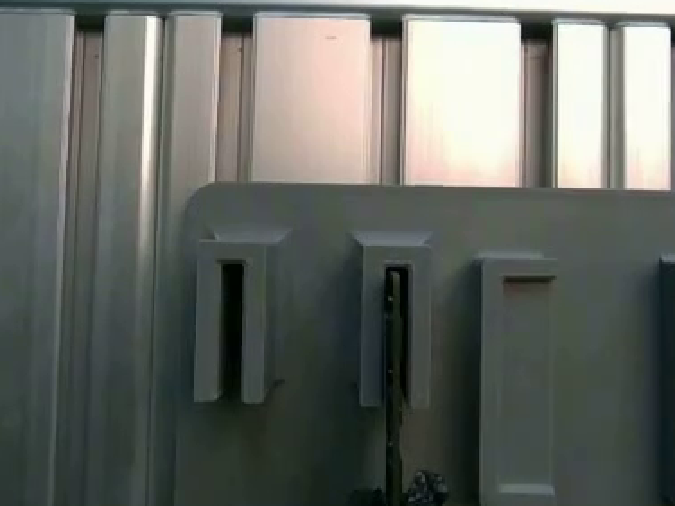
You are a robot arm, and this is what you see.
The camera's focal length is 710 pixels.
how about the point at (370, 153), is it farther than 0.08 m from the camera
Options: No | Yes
Yes
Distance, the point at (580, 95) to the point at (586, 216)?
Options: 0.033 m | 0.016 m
0.033 m
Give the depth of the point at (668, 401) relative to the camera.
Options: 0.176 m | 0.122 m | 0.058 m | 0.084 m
0.176 m
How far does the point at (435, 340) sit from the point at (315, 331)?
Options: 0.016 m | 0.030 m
0.030 m
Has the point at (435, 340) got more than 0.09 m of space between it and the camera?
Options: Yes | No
Yes
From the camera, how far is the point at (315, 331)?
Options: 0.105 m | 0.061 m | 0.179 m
0.179 m
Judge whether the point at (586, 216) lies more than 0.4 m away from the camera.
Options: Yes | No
No
